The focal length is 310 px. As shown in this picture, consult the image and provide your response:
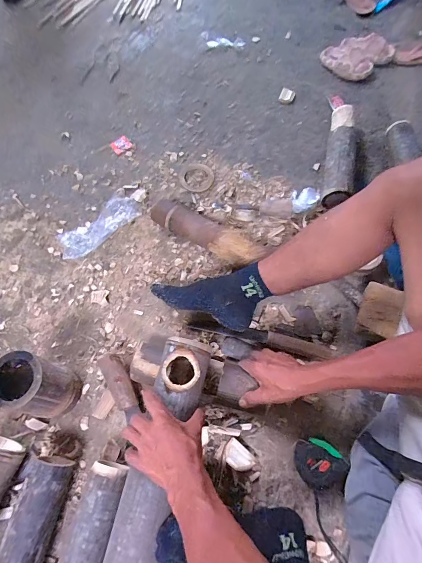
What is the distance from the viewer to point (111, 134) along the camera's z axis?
916 mm

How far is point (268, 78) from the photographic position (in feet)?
3.306

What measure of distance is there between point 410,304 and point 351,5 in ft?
4.062

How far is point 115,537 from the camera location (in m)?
0.445

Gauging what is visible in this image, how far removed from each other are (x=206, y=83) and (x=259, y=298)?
77.9 centimetres

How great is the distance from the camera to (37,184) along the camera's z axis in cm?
85.5

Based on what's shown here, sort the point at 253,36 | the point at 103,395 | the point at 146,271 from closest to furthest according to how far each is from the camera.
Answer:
the point at 103,395
the point at 146,271
the point at 253,36

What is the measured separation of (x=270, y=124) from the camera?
937mm

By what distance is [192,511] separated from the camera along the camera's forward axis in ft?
1.173

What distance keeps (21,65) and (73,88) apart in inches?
7.91

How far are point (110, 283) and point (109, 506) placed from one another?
436 millimetres

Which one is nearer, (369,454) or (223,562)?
(223,562)

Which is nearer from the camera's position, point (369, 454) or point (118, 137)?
point (369, 454)

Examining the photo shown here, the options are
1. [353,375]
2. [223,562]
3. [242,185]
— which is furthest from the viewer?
[242,185]

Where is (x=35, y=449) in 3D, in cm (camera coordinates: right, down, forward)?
(-33.0, 31.7, 58.5)

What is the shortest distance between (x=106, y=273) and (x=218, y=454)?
46.9 centimetres

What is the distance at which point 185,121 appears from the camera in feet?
3.012

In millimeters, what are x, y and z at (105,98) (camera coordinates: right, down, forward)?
(-324, -564, 955)

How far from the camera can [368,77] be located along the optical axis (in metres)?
0.967

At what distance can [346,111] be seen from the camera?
2.837 feet

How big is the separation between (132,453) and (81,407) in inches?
7.76

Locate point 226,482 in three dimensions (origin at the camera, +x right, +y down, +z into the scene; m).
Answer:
(0.029, 0.372, 0.565)

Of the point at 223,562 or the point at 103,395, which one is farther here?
the point at 103,395
